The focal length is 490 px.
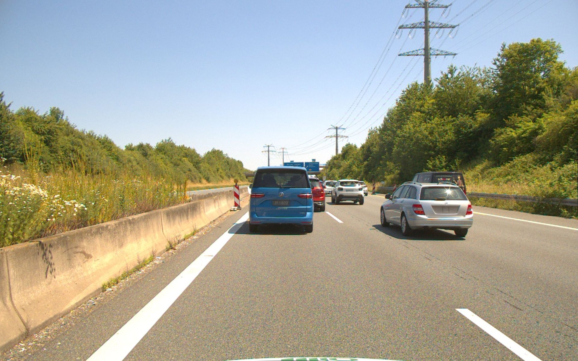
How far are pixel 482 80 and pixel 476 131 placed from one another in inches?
368

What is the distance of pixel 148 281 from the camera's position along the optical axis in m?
7.26

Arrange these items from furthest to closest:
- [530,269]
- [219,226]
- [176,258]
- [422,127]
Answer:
[422,127] → [219,226] → [176,258] → [530,269]

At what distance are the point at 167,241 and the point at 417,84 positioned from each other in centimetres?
7127

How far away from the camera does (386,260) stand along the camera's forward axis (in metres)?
9.13

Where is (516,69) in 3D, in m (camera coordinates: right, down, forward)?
(20.75, -9.64, 45.25)

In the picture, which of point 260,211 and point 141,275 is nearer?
point 141,275

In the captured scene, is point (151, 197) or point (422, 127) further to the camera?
point (422, 127)

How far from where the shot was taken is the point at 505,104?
4532 cm

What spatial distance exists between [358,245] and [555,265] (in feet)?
13.3

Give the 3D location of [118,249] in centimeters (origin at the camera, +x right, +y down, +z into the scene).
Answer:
(-275, 108, 763)

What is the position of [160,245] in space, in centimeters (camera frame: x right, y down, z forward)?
(-269, 130, 985)

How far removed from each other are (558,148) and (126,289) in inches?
1298

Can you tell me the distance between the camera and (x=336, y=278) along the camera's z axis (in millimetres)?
7568

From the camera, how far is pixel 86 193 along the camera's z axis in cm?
741

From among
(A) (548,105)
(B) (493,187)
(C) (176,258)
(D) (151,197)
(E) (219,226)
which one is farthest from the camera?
(A) (548,105)

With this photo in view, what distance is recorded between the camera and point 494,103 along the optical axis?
4615 centimetres

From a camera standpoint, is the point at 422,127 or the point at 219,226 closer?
the point at 219,226

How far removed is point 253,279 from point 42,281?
3084 mm

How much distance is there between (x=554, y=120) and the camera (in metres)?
33.0

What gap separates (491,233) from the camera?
1415 cm

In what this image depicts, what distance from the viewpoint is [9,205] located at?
519 cm

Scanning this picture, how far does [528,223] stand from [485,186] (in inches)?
582
